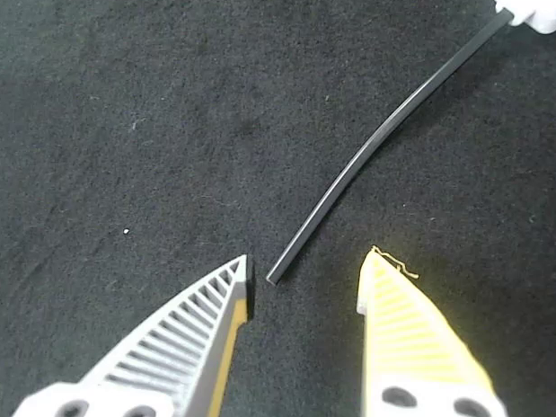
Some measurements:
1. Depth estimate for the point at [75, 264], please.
roughly 184 millimetres
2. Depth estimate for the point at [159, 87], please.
roughly 200 millimetres
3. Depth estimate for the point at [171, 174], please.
roughly 184 millimetres
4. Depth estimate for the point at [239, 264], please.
roughly 121 millimetres
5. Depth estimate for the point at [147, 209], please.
roughly 182 millimetres
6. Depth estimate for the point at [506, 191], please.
roughly 141 millimetres
